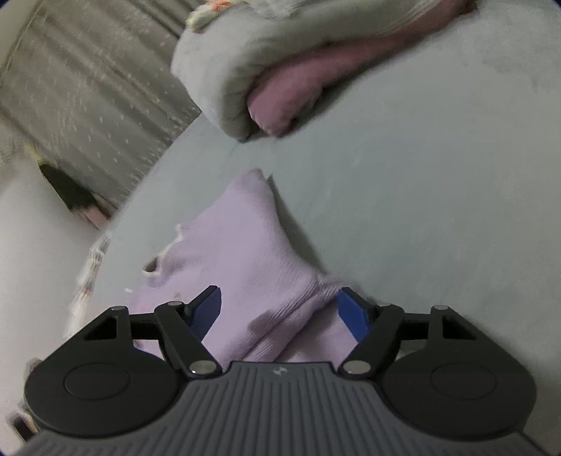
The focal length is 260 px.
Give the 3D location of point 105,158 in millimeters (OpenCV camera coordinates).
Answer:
(-1726, -700, 2054)

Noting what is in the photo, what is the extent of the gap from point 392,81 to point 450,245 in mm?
235

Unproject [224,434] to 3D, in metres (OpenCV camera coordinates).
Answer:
(-0.011, 0.037, 0.037)

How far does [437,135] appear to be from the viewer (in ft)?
0.592

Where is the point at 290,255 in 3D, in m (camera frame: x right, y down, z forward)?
(0.005, 0.017, 0.180)

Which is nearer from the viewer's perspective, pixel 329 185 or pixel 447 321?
pixel 447 321

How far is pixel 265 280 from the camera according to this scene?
6.96 inches

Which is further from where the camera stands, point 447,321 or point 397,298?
point 397,298

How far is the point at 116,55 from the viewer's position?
4.972 feet

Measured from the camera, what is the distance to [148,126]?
6.554 ft

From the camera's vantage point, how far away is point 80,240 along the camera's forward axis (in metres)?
2.010

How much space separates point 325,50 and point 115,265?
82.9 centimetres

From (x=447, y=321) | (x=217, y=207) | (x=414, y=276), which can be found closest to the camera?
(x=447, y=321)

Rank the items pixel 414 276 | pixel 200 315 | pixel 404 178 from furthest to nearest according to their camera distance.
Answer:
pixel 404 178 > pixel 414 276 > pixel 200 315

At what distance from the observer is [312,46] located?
300mm

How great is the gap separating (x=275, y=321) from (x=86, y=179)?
2870 mm

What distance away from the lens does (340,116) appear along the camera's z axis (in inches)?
11.70

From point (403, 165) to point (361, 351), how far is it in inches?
6.78

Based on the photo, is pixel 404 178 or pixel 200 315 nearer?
pixel 200 315

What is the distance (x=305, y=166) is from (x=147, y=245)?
442 mm

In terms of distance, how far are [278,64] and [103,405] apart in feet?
1.304

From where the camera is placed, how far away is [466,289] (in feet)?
0.376

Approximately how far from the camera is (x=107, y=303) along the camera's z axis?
0.584m
